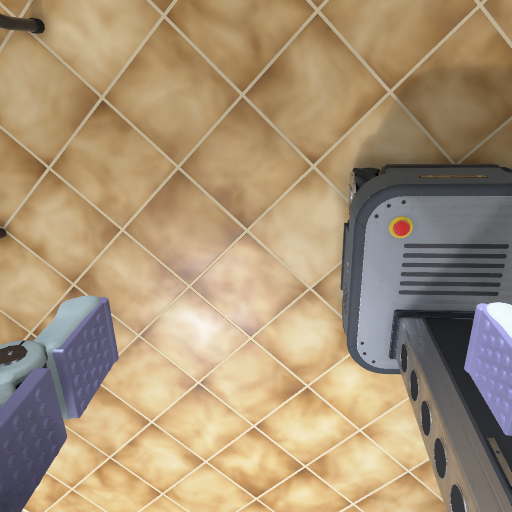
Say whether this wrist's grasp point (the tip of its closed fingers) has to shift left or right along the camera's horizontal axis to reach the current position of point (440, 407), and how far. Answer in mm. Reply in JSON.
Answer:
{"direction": "right", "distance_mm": 293}

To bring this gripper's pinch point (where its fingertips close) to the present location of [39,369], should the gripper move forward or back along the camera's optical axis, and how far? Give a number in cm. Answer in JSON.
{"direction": "back", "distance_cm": 3.2}

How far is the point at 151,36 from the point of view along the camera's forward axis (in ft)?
3.458

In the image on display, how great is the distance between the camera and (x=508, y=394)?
109 mm

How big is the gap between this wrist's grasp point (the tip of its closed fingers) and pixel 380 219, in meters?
0.836

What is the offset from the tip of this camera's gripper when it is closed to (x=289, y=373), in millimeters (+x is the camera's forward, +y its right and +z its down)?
(1275, 95, 342)

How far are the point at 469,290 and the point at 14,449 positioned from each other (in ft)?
3.356

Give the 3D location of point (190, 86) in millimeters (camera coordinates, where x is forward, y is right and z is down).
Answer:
(1092, -157, -406)

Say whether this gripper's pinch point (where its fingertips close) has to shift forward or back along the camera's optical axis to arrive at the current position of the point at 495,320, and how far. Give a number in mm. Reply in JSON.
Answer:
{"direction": "back", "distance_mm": 18}

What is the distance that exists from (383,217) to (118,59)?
71.8 cm

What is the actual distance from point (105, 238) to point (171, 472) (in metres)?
0.905

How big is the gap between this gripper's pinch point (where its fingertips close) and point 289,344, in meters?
1.259

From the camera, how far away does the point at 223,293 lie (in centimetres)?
131.6

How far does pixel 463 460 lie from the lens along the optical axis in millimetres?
649

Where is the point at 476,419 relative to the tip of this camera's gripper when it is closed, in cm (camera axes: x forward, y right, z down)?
(58.2, 33.9, 23.6)

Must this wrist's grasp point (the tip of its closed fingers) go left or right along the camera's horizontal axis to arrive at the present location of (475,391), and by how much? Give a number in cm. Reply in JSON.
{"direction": "right", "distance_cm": 36.6}

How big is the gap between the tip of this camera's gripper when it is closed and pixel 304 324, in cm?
121.9

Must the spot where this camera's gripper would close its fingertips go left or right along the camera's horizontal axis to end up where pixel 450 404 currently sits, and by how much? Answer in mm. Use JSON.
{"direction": "right", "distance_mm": 312}

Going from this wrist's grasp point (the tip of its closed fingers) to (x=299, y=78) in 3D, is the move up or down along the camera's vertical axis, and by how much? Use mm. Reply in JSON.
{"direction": "up", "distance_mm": 437}

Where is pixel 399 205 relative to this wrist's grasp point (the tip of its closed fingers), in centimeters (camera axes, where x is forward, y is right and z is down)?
(77.9, 27.9, -12.4)
